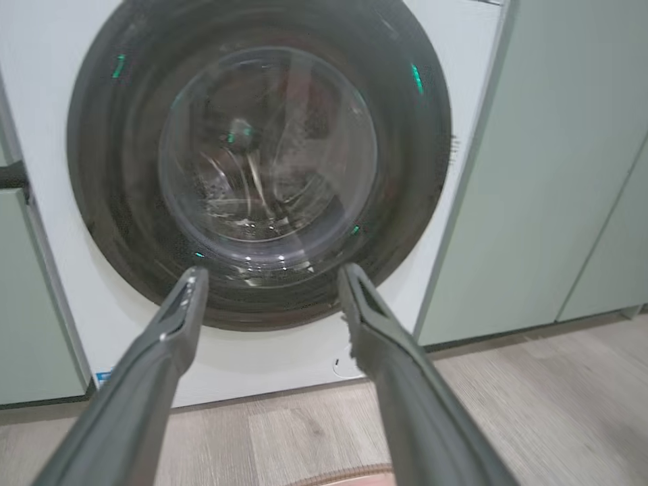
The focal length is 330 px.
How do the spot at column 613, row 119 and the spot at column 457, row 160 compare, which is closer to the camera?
the spot at column 457, row 160
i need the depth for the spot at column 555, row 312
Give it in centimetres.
90.5 centimeters
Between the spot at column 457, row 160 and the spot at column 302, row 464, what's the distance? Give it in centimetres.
58.2 centimeters
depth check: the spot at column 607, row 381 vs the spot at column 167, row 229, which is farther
the spot at column 607, row 381
